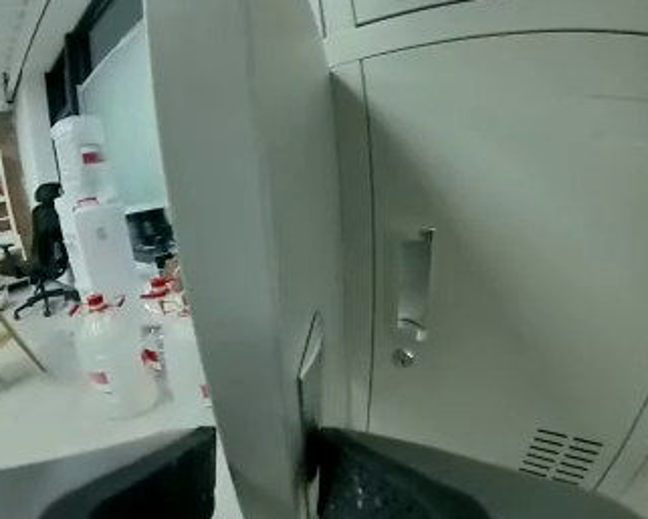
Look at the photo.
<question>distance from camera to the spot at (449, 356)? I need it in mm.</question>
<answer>The depth is 269 mm.</answer>
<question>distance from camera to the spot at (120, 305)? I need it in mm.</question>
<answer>The depth is 1017 mm.</answer>
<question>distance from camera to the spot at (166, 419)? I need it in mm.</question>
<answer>The depth is 1069 mm.</answer>
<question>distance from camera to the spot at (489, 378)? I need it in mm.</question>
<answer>The depth is 254 mm.</answer>
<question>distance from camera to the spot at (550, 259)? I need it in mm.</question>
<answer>The depth is 211 mm.</answer>
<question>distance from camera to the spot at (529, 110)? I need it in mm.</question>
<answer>The depth is 192 mm.</answer>
